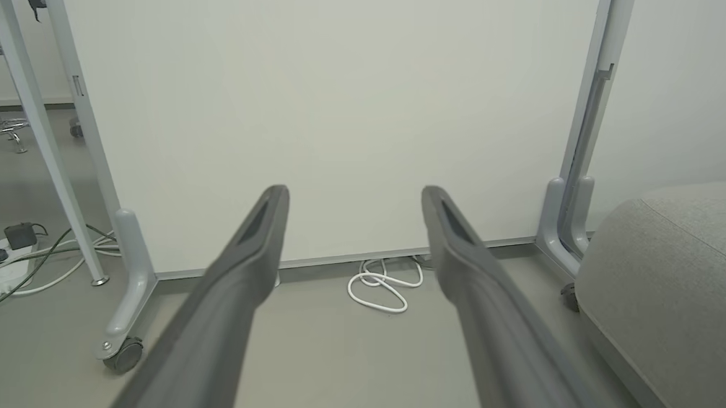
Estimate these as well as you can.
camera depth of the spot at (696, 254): 44.6 centimetres
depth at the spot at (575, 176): 84.5 centimetres
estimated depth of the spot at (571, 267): 82.9 centimetres
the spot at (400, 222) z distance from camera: 83.8 centimetres
